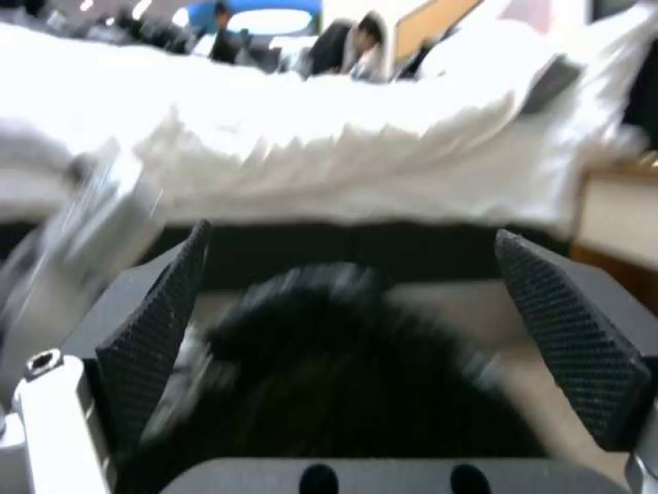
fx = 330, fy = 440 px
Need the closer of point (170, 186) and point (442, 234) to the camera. point (170, 186)
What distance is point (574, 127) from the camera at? 88.5 centimetres
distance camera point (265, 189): 65.4 centimetres
